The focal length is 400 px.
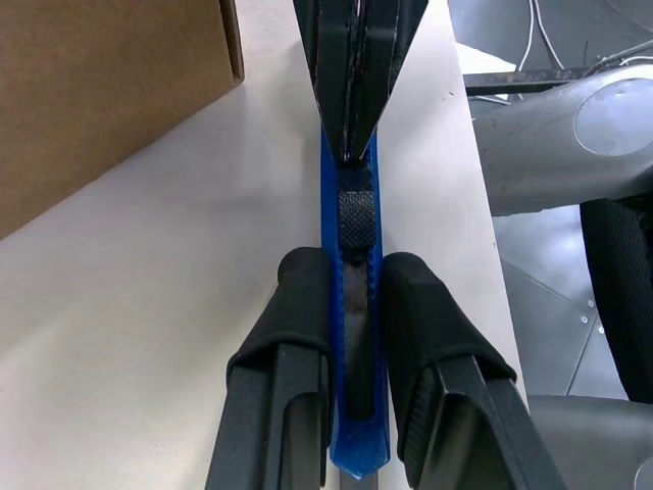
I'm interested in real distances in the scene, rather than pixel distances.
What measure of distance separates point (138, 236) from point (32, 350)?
42 millimetres

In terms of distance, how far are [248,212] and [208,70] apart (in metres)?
0.04

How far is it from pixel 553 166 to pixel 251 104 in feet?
0.77

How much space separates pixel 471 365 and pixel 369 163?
0.06m

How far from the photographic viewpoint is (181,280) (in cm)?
11.5

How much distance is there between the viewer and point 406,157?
128 mm

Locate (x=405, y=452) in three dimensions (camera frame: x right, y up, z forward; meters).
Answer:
(0.014, -0.037, 0.072)

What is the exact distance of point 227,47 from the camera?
11.1 centimetres

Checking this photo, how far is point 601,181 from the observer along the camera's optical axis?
0.27 m

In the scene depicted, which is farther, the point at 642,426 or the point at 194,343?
the point at 642,426

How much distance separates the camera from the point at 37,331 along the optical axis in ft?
0.36

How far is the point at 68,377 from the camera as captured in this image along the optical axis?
10.9cm

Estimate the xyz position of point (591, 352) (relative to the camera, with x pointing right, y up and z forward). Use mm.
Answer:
(535, -216, 801)

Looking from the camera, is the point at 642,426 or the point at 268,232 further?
the point at 642,426

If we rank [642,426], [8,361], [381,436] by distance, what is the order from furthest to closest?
[642,426], [8,361], [381,436]

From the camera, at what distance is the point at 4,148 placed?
3.43 inches

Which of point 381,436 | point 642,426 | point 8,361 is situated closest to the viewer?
point 381,436

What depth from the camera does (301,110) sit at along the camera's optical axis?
0.424 ft

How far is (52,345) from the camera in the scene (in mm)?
110

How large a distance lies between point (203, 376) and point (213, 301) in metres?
0.02

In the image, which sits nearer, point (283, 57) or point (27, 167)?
point (27, 167)

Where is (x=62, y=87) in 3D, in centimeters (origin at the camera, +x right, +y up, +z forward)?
(-5.6, 3.4, 8.5)

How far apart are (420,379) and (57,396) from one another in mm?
101
